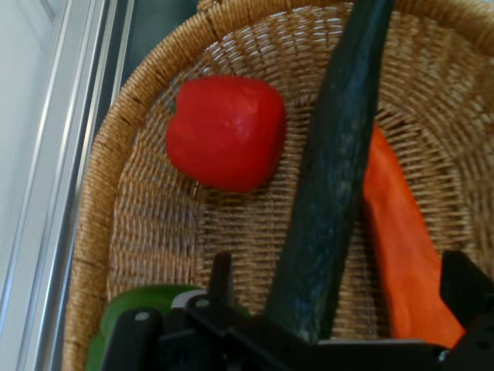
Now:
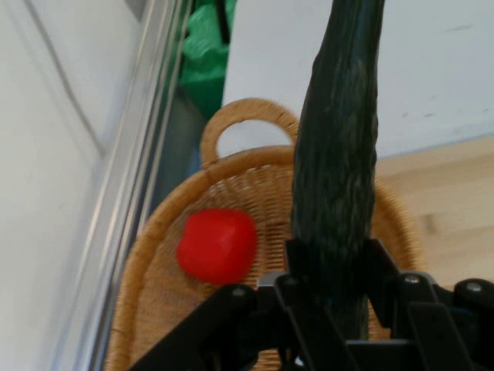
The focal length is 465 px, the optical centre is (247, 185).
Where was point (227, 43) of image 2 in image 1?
out of view
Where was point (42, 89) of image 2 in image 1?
out of view
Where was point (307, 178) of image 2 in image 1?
moved
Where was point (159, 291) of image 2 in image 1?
[142, 200]
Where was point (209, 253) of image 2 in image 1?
[217, 142]
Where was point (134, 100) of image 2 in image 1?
out of view
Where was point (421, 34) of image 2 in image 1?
out of view
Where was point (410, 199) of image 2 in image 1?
out of view
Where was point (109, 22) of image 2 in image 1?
out of view
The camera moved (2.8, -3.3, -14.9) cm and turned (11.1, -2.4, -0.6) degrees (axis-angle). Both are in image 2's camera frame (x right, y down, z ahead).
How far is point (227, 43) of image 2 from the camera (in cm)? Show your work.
Same point in image 1: out of view, so can't triangulate
Depth ≈ 82.0 cm
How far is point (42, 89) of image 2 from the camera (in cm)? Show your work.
Same point in image 1: out of view, so can't triangulate
Depth ≈ 60.3 cm
